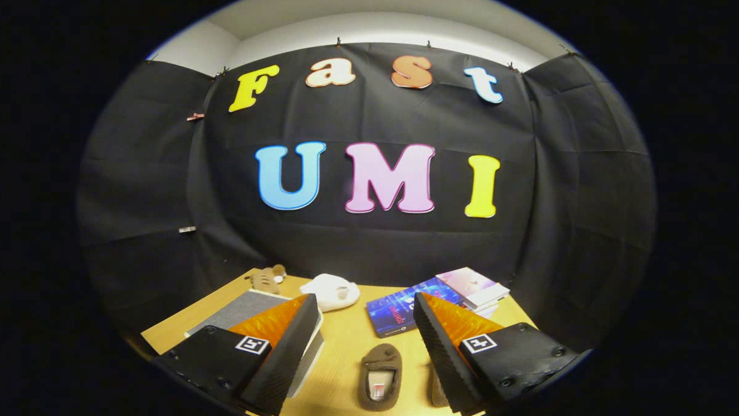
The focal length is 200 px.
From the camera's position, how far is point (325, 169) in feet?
2.689

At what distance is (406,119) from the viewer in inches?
31.11

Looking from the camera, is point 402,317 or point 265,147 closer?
point 402,317

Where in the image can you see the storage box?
(251, 308)

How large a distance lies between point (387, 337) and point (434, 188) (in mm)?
665

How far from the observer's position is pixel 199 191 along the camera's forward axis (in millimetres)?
820

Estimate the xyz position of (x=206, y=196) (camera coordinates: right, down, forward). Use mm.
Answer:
(-902, -87, 843)

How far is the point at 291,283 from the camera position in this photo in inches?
29.97

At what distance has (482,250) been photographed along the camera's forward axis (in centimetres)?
85.1

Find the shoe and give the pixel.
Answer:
(381, 377)

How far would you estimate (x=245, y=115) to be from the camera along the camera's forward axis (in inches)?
31.91

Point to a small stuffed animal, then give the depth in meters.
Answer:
(267, 278), 0.671 meters

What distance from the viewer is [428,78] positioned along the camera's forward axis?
76.5 cm

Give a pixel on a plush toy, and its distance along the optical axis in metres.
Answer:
(332,291), 0.562 metres

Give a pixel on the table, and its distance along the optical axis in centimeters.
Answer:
(340,342), 42.5 centimeters

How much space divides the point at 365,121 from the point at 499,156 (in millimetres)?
656

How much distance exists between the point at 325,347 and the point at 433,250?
24.96 inches

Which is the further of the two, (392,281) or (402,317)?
(392,281)

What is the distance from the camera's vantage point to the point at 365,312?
582mm

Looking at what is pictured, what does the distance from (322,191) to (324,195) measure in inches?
0.77

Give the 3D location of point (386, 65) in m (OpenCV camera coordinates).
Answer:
(0.085, -0.821, 0.763)
